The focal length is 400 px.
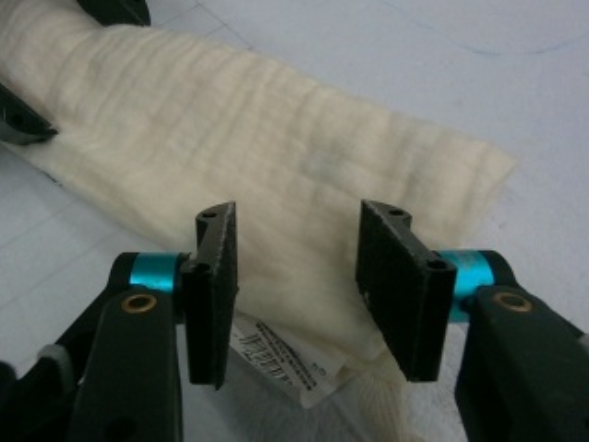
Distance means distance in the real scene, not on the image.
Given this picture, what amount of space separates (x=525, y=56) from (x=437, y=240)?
0.101 meters

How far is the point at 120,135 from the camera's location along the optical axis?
11.8 cm

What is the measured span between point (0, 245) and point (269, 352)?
0.315 feet

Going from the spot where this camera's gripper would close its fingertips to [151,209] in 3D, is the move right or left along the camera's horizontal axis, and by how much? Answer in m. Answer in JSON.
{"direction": "left", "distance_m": 0.036}

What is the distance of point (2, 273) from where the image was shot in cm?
11.6

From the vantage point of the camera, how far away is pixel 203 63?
0.127 metres

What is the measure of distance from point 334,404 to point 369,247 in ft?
0.136

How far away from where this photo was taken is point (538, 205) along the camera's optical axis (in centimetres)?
12.7

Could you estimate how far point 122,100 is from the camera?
0.402 ft

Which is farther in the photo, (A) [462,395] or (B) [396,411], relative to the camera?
(B) [396,411]

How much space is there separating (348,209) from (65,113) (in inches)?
3.80

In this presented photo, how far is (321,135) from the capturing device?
114 millimetres

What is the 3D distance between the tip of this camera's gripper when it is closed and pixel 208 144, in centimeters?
3.7

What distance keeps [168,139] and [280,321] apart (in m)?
0.063

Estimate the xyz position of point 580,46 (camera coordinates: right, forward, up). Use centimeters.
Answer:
(10.6, 15.9, 6.5)

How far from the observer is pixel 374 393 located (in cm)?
10.1

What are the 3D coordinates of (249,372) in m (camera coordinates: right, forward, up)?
(-0.012, 0.104, -0.040)

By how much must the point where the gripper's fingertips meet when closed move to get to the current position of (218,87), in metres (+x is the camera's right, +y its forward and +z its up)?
(-0.022, 0.009, 0.048)

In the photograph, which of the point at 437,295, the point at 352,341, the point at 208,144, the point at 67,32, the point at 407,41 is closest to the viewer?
the point at 437,295

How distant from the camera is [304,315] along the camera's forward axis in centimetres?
9.1

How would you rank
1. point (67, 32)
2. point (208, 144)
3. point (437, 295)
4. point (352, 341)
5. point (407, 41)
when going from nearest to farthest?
point (437, 295)
point (352, 341)
point (208, 144)
point (67, 32)
point (407, 41)

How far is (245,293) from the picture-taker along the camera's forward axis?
95 mm

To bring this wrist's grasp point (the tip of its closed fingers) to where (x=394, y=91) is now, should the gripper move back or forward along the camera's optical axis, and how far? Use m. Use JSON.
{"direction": "forward", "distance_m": 0.037}

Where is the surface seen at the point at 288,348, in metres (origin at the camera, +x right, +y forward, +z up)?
(-0.002, 0.092, -0.029)

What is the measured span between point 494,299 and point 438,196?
0.135 feet

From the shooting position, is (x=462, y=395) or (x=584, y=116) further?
(x=584, y=116)
